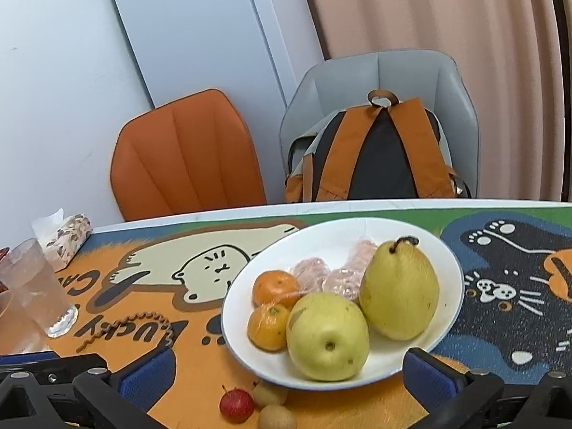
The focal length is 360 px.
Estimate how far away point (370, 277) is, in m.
0.245
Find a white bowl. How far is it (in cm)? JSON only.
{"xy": [329, 242], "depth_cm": 37.4}
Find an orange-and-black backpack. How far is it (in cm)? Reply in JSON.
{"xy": [372, 152], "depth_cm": 67.7}
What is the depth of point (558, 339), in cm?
22.6
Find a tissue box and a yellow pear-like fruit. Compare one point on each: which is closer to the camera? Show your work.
Tissue box: pixel (66, 242), depth: about 61.1 cm
Yellow pear-like fruit: pixel (398, 287), depth: about 23.0 cm
Depths: 23.0 < 61.1
Closer to the camera: yellow pear-like fruit
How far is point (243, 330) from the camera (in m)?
0.304
